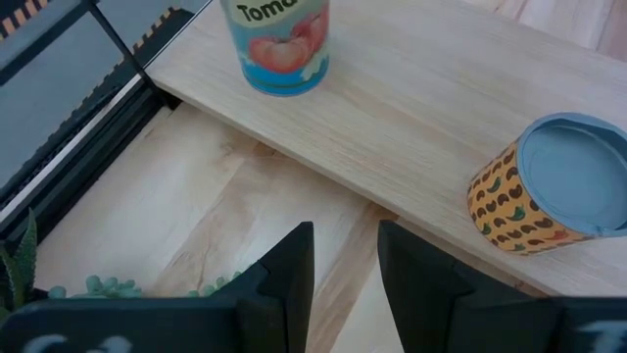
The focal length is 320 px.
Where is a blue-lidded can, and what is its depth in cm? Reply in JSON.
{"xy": [279, 27], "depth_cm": 18.1}
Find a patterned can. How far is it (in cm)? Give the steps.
Location: (547, 194)
Endpoints: (547, 117), (547, 250)
Size in pixels = 250 - 117 = 133 px
True size: about 6.9 cm
Distance = focal length * true size / size in pixels = 320 * 6.9 / 133 = 16.6 cm
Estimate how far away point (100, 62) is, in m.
1.400
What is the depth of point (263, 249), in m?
0.238
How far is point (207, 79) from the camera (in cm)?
24.2
